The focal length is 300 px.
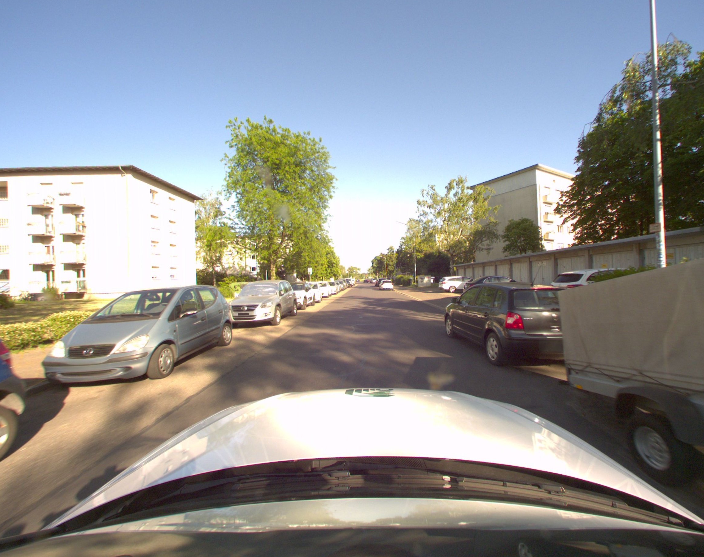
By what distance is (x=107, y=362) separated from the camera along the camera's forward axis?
4779 millimetres

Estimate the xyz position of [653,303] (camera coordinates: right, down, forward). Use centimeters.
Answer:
(246, 20, 231)

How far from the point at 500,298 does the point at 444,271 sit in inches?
2243

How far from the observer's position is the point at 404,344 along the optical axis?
6789 mm

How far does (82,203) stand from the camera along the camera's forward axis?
30.5 m

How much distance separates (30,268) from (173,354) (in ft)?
124

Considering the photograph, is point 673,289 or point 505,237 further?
point 505,237

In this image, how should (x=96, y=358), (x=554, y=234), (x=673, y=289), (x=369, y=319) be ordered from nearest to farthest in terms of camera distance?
(x=673, y=289), (x=96, y=358), (x=369, y=319), (x=554, y=234)

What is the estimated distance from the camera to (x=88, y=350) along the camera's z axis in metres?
4.86

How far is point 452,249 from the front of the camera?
132 feet

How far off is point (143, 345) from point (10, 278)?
4237 cm

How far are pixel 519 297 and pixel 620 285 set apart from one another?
8.01ft

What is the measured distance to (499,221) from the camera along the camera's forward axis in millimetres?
45085

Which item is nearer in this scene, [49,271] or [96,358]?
[96,358]

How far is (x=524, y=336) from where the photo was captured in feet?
15.4

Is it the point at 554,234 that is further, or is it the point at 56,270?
the point at 554,234

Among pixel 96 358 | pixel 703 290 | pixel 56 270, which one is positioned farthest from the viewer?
pixel 56 270

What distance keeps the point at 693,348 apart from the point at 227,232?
41534 millimetres

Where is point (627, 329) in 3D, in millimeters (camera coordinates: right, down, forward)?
(2480, 451, 2553)

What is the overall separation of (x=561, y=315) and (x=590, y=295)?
546mm

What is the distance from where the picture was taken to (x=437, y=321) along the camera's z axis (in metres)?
10.2

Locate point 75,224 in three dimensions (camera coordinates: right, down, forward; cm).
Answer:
(-2627, -506, 2933)

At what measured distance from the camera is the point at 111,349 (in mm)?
4824
